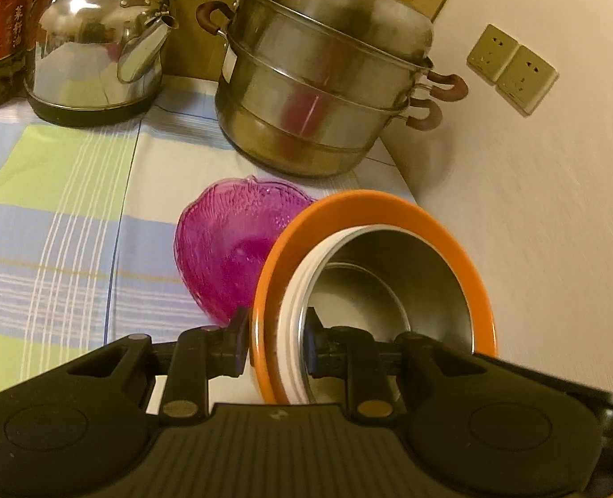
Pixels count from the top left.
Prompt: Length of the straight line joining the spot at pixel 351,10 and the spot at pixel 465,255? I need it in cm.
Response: ~28.1 cm

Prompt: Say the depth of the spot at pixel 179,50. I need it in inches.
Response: 19.0 in, roughly.

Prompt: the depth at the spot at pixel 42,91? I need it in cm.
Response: That's 30.1 cm.

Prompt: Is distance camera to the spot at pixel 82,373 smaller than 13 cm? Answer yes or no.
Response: yes

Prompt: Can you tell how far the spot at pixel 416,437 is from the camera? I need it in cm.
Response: The camera is 5.3 cm from the spot at pixel 416,437.

